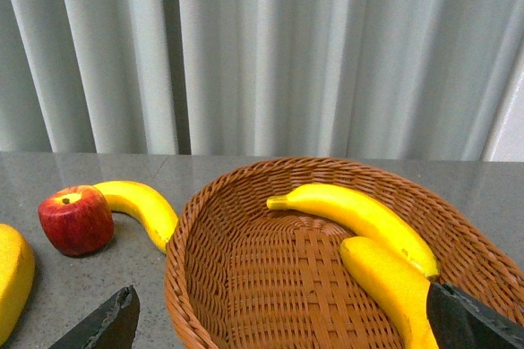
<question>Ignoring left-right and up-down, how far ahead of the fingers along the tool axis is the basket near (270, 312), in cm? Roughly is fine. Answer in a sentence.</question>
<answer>Measured along the approach axis, the fingertips are short of the basket near (270, 312) by 14 cm.</answer>
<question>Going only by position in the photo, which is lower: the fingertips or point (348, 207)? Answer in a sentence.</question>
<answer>The fingertips are lower in the photo.</answer>
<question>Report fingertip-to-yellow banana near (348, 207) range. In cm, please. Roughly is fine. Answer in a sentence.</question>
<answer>Measured at the fingertips, my distance to the yellow banana near (348, 207) is 30 cm.</answer>
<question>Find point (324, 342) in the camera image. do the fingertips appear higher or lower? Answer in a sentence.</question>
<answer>The fingertips are higher in the camera image.</answer>
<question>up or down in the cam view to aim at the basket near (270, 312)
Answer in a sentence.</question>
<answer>In the camera picture, the jaws need to travel toward the basket near (270, 312) by going down.</answer>
